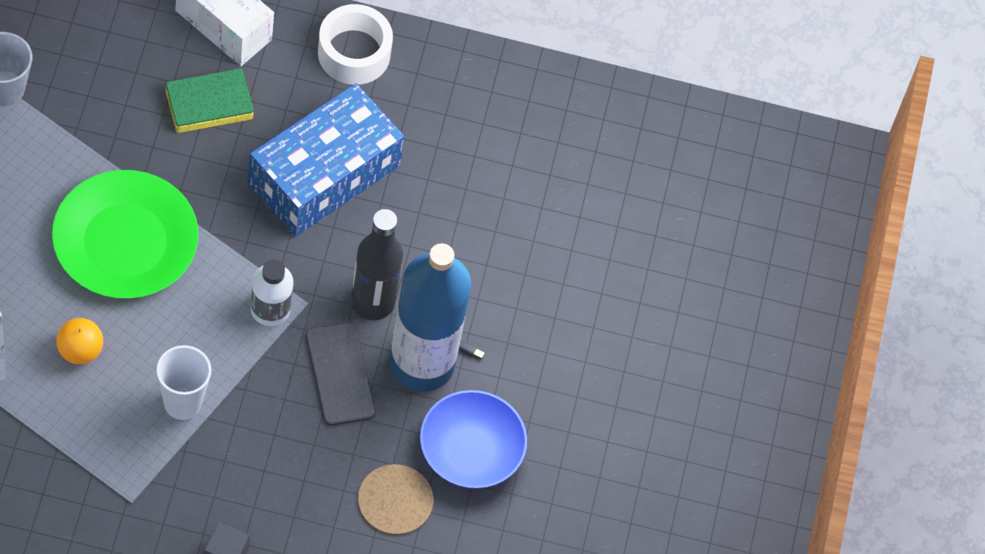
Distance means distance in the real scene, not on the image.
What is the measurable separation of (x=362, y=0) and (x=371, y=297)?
1.105 metres

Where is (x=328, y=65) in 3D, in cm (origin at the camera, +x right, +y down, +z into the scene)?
(-22.8, -29.4, 473.1)

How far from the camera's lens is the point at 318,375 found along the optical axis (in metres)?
4.528

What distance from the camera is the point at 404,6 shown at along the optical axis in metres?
5.522

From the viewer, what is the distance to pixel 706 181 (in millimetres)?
4732

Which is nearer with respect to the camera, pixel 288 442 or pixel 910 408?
pixel 288 442

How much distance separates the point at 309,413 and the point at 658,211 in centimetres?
57.6

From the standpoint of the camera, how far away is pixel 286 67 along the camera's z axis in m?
4.750

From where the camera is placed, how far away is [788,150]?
476.8cm

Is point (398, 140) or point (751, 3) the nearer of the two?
point (398, 140)

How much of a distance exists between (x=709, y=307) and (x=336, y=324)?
51.0cm

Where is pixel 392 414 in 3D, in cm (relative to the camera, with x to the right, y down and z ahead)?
(-13.3, 18.2, 452.1)

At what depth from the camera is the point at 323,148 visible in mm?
4599

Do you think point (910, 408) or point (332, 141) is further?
point (910, 408)

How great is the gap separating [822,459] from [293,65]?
3.017ft

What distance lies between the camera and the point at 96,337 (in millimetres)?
4473

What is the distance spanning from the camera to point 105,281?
14.942 ft
